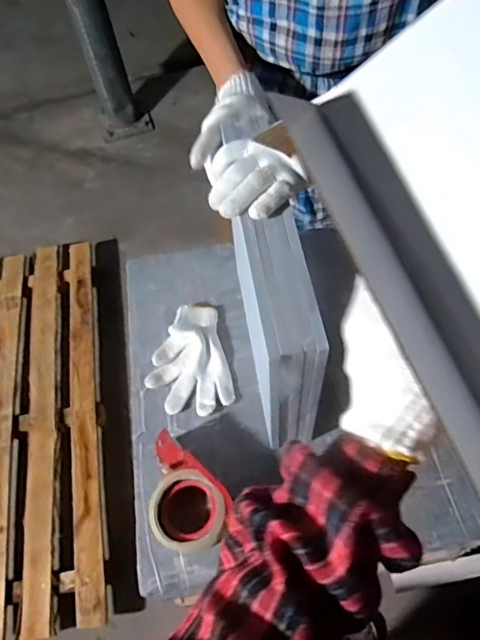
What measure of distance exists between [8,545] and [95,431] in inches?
11.82

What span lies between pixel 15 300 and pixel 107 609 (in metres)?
0.82

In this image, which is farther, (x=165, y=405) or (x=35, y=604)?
(x=35, y=604)

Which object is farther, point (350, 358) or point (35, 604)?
point (35, 604)

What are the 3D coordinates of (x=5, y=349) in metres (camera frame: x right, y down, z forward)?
(-0.619, 0.079, 1.365)

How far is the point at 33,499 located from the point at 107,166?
106.2 centimetres

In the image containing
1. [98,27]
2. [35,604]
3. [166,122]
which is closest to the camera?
[35,604]

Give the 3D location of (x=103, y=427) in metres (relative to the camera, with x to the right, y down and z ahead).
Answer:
(-0.342, 0.269, 1.299)

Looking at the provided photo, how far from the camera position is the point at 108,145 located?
1.79m

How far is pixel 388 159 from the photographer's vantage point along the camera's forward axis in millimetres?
291

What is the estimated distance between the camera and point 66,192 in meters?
1.67

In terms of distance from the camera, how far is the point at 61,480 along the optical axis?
4.049 ft

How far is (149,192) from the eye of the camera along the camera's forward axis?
1.66 meters

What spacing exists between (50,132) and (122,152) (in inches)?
11.67

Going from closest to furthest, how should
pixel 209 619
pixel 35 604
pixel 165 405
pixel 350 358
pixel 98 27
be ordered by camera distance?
pixel 209 619
pixel 350 358
pixel 165 405
pixel 35 604
pixel 98 27

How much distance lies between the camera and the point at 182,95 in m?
1.94

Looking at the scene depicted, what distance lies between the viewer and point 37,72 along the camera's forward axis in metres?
2.03

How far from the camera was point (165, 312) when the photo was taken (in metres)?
0.81

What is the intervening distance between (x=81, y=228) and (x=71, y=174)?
0.687 ft

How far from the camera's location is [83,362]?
1343 millimetres

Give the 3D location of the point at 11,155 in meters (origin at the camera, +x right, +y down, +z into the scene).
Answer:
(-0.791, -0.568, 1.759)

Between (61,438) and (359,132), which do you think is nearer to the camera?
(359,132)

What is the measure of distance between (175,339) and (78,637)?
0.78 m
